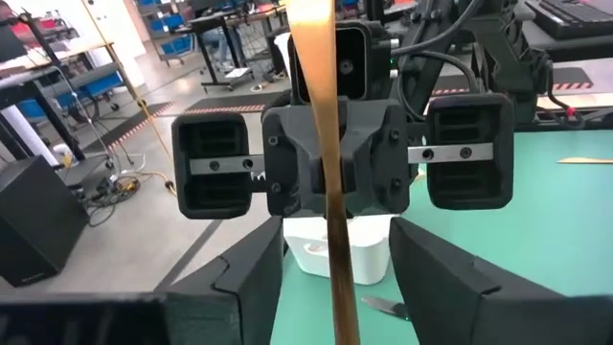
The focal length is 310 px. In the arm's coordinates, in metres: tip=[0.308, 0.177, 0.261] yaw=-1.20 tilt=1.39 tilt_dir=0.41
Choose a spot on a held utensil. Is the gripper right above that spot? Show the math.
Held utensil: at (326, 164)
Going straight down, the gripper lands at: (337, 229)
Gap right in the image ≈ 0.001 m
Gap up in the image ≈ 0.001 m
Image right, in the arm's axes = (cos(yaw), sin(yaw)) = (cos(-1.20), sin(-1.20)) = (0.362, -0.932)
Image up, in the arm's axes = (-sin(yaw), cos(yaw)) = (0.932, 0.362)
Move = gap right × image right + gap up × image up = 0.001 × (0.362, -0.932) + 0.001 × (0.932, 0.362) = (0.001, -0.001) m
Goal = tip + move = (0.308, 0.177) + (0.001, -0.001) = (0.309, 0.176) m
Length of the move = √(0.001² + (-0.001)²) = 0.001 m
Lined up (within 0.02 m)? 0.001 < 0.02, so yes
